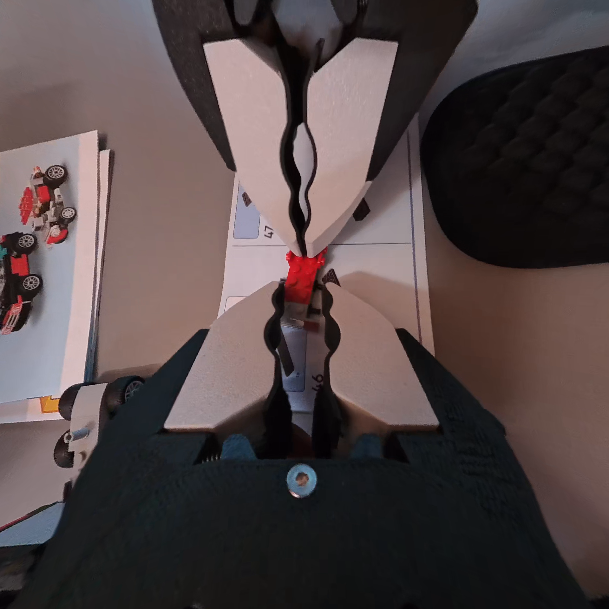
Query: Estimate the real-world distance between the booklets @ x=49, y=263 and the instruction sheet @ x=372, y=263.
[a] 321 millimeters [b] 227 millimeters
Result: [b] 227 millimeters
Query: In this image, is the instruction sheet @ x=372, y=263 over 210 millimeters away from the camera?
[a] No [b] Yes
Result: [a] No
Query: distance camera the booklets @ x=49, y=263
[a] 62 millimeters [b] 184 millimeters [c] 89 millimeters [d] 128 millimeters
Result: [b] 184 millimeters
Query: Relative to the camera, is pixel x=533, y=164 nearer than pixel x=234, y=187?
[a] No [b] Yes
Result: [b] Yes
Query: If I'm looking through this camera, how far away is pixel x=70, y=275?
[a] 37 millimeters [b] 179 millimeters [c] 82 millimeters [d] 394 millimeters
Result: [b] 179 millimeters
